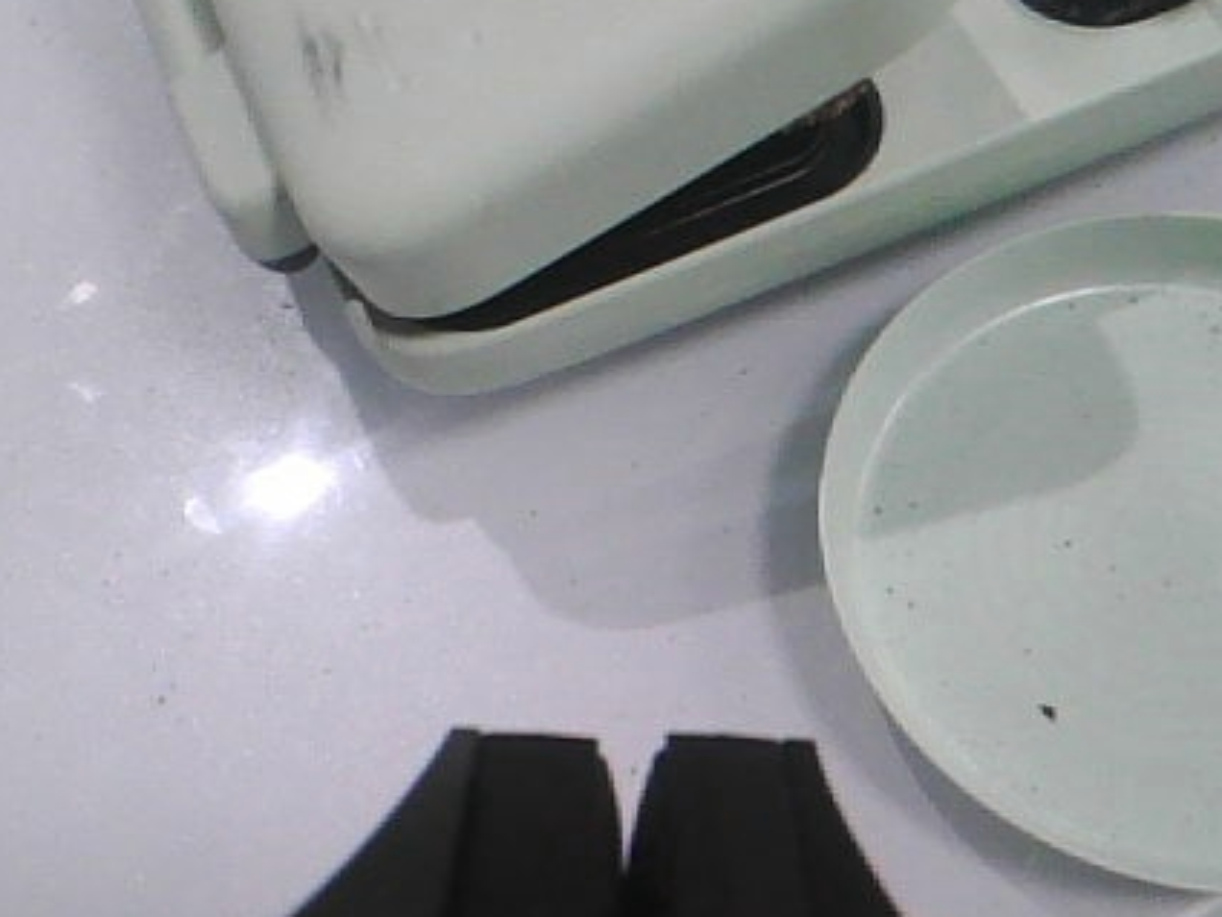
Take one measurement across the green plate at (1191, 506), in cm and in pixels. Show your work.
Physical size: about 18.0 cm
Opposite edges: (1187, 217), (1187, 886)
Size in pixels = 886 - 217 = 669 px
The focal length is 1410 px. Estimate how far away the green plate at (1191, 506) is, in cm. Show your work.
Depth = focal length * physical size / size in pixels = 1410 * 18.0 / 669 = 37.9 cm
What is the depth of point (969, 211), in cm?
42.1
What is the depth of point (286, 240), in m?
0.34
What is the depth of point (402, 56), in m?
0.32
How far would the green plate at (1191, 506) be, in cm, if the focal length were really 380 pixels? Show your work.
Depth = focal length * physical size / size in pixels = 380 * 18.0 / 669 = 10.2 cm
